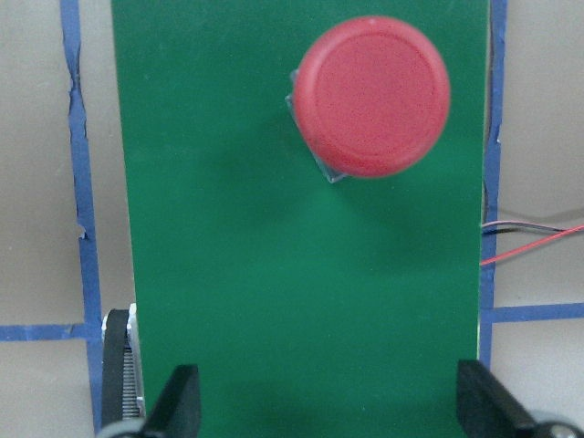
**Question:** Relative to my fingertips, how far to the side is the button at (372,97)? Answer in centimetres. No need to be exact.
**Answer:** I'd say 1 cm to the right.

